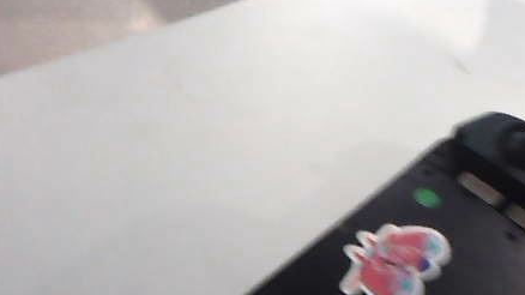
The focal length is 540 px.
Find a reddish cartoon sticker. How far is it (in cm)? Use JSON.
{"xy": [398, 258], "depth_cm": 22.4}
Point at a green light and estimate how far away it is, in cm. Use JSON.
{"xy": [424, 196], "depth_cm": 24.8}
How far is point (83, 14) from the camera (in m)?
1.254
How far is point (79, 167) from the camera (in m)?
0.242
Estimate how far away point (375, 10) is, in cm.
36.9
